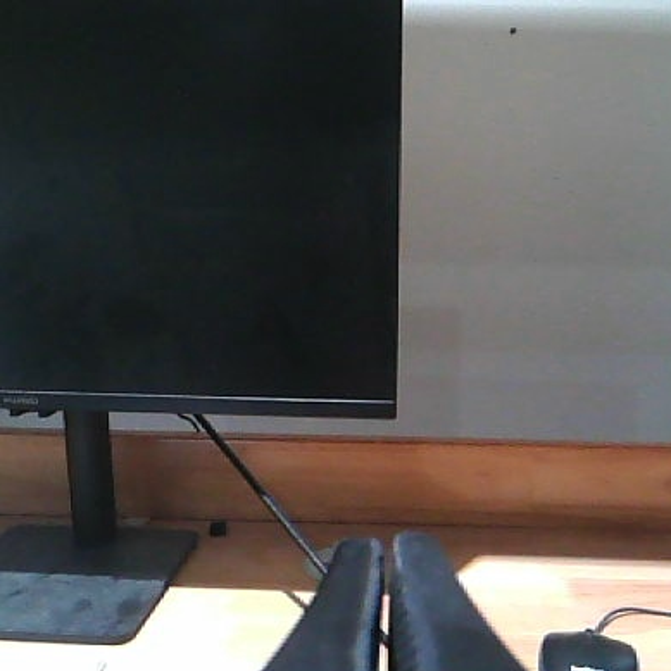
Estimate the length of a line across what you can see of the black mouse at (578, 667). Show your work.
Physical size ≈ 5.9 cm
Edges: (541, 670), (637, 663)
Apparent size = sqrt((637 - 541)^2 + (670 - 663)^2) = 96 px
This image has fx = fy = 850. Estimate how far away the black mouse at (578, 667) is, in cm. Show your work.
Depth = focal length * physical size / apparent size = 850 * 5.9 / 96 = 52.2 cm
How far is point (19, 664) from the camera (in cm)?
57.2
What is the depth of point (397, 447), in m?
0.80
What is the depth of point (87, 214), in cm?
58.9
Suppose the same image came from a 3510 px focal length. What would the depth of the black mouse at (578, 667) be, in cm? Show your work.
Depth = focal length * physical size / apparent size = 3510 * 5.9 / 96 = 215.7 cm
